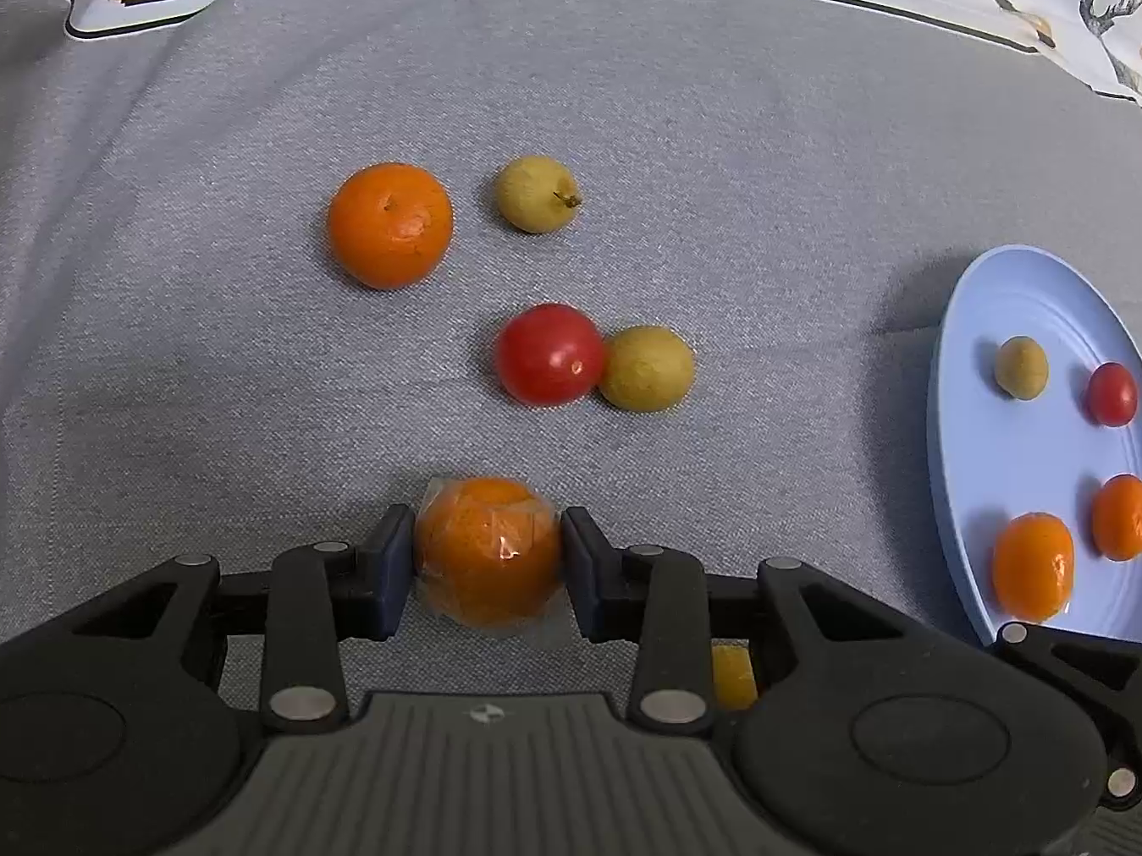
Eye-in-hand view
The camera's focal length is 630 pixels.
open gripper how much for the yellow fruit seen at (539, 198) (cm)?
around 2.7 centimetres
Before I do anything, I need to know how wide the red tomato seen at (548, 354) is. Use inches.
around 1.2 inches
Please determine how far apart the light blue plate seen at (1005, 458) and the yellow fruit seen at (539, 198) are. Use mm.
around 214 millimetres
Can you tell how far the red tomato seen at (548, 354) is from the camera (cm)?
around 17.2 centimetres
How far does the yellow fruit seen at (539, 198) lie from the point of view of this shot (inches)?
around 7.8 inches
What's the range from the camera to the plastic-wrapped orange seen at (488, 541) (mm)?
around 129 millimetres
